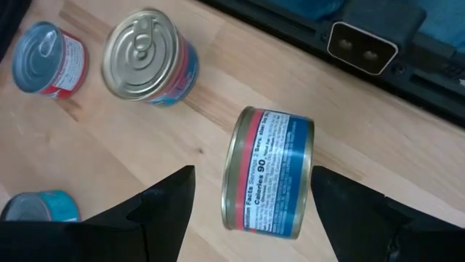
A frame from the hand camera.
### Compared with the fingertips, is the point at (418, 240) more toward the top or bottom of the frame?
bottom

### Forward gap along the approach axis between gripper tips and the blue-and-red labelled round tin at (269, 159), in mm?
13 mm

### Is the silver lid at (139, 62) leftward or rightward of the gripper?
left

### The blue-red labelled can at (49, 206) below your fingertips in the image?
yes

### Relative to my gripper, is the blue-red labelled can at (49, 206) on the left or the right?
left

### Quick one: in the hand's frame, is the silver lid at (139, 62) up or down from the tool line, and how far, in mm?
44 mm up

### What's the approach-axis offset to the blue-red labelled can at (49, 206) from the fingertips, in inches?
4.3 in

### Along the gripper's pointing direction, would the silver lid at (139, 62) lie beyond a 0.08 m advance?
yes

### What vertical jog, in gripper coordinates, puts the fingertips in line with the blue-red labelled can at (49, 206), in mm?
102 mm down

